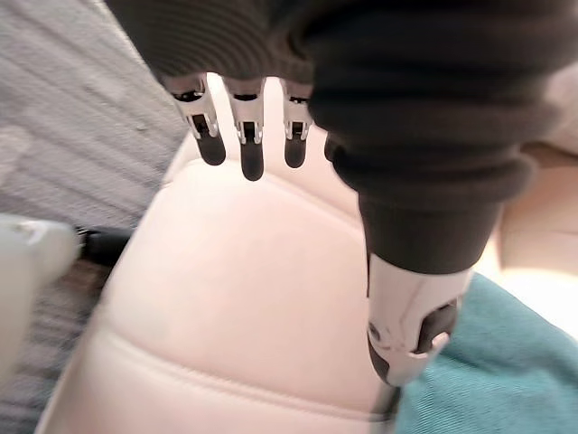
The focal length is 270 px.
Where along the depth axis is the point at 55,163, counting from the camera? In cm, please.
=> That's 52.0 cm.
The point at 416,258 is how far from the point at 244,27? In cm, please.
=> roughly 6.5 cm
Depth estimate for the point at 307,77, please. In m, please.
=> Maybe 0.068 m.
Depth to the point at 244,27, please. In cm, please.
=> It's 5.9 cm away.
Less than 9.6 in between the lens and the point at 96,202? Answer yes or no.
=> No.
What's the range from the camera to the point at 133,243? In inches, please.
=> Roughly 9.3 in.
